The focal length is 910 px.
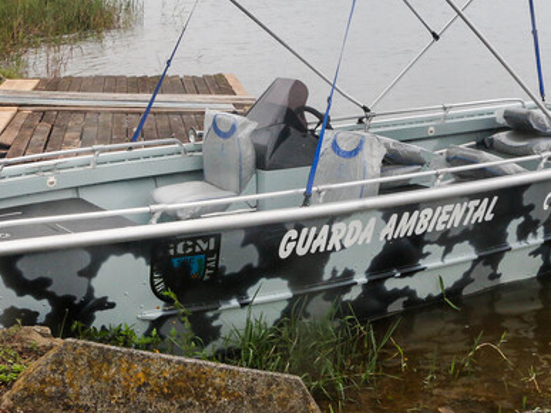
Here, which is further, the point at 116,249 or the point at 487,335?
the point at 487,335

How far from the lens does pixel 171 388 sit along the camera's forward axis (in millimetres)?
3397

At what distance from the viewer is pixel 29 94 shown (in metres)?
9.74

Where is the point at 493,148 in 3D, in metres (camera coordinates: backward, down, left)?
(-7.78, -0.50, -1.86)

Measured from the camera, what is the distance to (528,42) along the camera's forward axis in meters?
21.9

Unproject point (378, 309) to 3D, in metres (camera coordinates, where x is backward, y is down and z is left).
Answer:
(-5.90, 0.66, -0.66)

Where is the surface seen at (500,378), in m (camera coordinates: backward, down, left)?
(-5.74, 1.06, -1.39)

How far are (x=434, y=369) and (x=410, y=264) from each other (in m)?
0.67

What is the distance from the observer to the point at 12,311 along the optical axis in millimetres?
4635

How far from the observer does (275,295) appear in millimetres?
5343

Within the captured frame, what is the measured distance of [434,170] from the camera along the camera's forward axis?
591 cm

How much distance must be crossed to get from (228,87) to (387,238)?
20.5ft

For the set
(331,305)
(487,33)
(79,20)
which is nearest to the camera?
(331,305)

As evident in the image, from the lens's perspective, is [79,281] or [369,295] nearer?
[79,281]

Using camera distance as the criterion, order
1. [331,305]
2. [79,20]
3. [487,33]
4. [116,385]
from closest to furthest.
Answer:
[116,385] → [331,305] → [79,20] → [487,33]

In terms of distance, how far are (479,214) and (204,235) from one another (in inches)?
80.8

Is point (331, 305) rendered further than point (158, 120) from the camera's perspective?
No

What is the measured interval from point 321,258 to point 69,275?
1.53 m

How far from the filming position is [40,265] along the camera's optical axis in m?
4.60

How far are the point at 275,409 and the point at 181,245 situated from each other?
1.66 metres

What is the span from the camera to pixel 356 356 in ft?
18.6

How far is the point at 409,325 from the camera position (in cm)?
619

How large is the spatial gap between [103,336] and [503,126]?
4.71m
